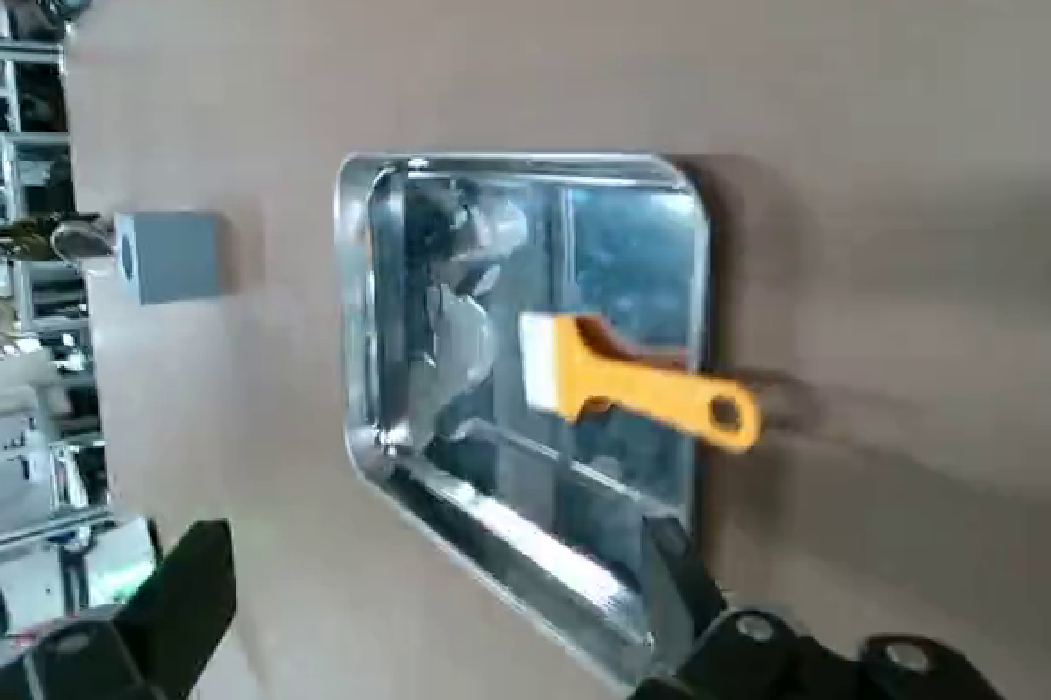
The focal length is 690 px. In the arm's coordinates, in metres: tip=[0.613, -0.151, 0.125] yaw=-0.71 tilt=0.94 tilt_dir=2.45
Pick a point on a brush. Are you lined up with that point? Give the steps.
Brush: at (576, 363)
Where the gripper would land if lowered straight down: (706, 430)
Error right in the image ≈ -0.077 m
Error up in the image ≈ 0.002 m
Image right, in the arm's axes = (cos(yaw), sin(yaw)) = (cos(-0.71), sin(-0.71)) = (0.758, -0.652)
Image up, in the arm's axes = (-sin(yaw), cos(yaw)) = (0.652, 0.758)
Move = error right × image right + error up × image up = -0.077 × (0.758, -0.652) + 0.002 × (0.652, 0.758) = (-0.057, 0.052) m
Target = tip + move = (0.613, -0.151) + (-0.057, 0.052) = (0.556, -0.099) m
Distance to move = √((-0.057)² + 0.052²) = 0.077 m
Lined up (within 0.02 m)? 0.077 ≥ 0.02, so no
